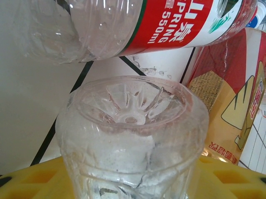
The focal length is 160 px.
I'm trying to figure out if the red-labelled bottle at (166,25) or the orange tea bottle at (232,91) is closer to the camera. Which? the red-labelled bottle
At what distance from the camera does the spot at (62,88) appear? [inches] 3.9 in
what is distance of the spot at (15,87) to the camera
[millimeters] 84 mm
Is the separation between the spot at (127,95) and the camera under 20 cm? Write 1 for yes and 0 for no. 1
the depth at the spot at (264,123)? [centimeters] 48.1 cm
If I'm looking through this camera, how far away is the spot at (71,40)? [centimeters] 9.7 cm
